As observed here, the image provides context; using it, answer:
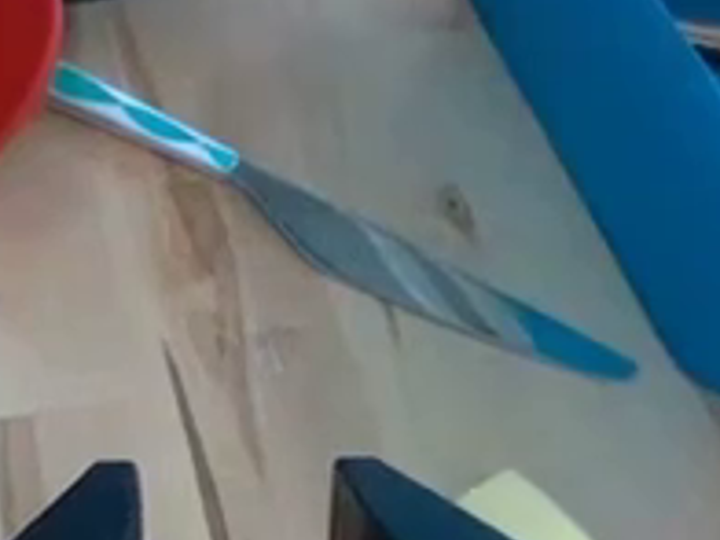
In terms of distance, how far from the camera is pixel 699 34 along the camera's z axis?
0.375 metres

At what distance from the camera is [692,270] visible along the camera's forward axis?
0.932ft

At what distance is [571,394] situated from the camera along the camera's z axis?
0.950ft

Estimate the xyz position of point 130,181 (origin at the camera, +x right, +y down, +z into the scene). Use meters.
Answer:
(-0.061, -0.023, 0.310)

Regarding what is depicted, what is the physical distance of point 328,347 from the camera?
0.942 feet

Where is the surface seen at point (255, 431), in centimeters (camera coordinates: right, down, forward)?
(-2.4, 3.6, 26.8)

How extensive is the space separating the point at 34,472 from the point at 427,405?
91mm

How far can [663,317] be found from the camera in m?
0.301

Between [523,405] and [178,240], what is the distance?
0.304 feet

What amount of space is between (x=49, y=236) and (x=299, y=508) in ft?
0.311

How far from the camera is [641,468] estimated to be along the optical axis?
0.918 feet

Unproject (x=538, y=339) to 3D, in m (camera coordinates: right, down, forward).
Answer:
(0.041, 0.017, 0.298)

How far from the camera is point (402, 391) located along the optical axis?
0.926ft

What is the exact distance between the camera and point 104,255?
29.3 centimetres

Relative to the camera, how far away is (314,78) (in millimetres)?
345
